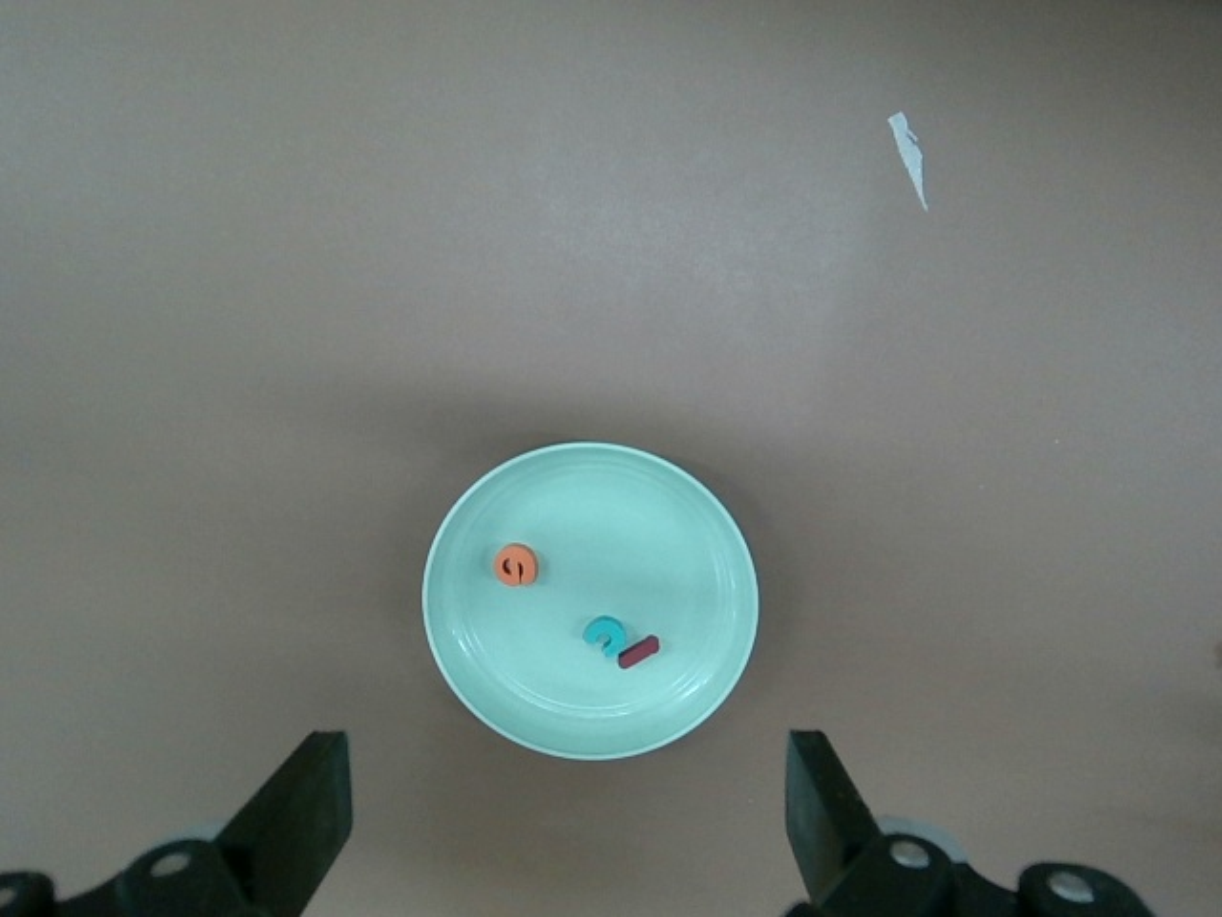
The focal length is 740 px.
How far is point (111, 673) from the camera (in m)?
0.476
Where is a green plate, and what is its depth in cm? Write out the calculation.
Location: (634, 543)
Opposite edges: (424, 601), (757, 601)
Span in the image = 757 - 424 = 333 px
Physical span ≈ 19.6 cm
Distance from the camera = focal length × physical span / span in the image = 740 × 19.6 / 333 = 43.6 cm
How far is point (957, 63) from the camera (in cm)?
40.0
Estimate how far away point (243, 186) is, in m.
0.418
